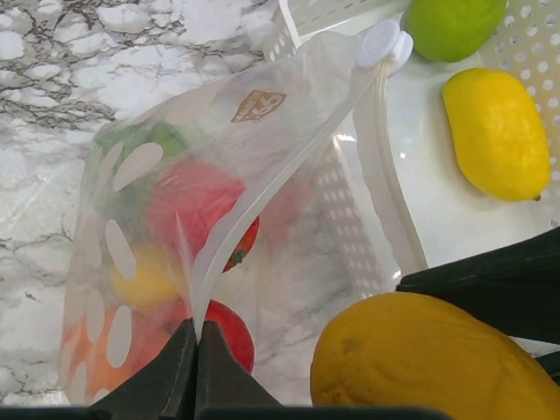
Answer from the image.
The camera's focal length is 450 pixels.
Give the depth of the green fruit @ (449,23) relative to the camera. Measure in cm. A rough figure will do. 33 centimeters
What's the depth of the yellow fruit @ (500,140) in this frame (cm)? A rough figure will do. 36 centimeters
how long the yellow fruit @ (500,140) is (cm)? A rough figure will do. 11 centimeters
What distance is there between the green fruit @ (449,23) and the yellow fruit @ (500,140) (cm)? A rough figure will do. 10 centimeters
